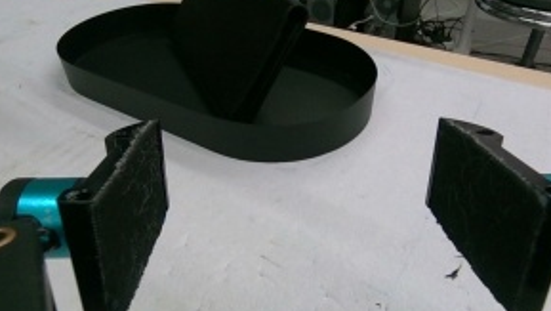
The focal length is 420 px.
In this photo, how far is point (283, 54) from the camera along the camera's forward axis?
11.00 inches

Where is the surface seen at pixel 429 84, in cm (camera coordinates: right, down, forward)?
(13.0, -5.9, 35.5)

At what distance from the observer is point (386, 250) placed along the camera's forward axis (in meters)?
0.215

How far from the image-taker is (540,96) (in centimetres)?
33.6

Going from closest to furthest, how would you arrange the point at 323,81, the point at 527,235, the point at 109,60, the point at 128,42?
the point at 527,235, the point at 323,81, the point at 109,60, the point at 128,42

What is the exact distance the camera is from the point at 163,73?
0.381 metres

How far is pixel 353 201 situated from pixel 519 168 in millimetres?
161

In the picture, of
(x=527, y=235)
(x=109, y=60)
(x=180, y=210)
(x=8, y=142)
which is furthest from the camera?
(x=109, y=60)

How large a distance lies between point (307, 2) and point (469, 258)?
65.72 inches

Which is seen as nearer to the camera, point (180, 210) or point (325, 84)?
point (180, 210)

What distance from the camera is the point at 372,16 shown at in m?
1.694

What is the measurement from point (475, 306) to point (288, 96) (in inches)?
8.31

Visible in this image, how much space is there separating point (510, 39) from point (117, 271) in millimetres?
2223

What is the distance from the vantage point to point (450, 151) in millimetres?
108

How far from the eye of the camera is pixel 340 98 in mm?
341

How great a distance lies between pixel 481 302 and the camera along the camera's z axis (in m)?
0.190

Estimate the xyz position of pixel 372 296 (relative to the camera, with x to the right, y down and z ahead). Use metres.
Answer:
(0.046, 0.067, 0.194)

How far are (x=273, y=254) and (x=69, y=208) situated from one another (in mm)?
152

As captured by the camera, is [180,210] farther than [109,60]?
No

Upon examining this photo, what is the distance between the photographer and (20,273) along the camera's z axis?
6.2cm

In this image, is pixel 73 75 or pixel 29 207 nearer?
pixel 29 207

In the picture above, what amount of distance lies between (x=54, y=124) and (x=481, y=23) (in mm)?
2202

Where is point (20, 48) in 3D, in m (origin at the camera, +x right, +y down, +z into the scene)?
(-0.274, -0.114, 0.437)
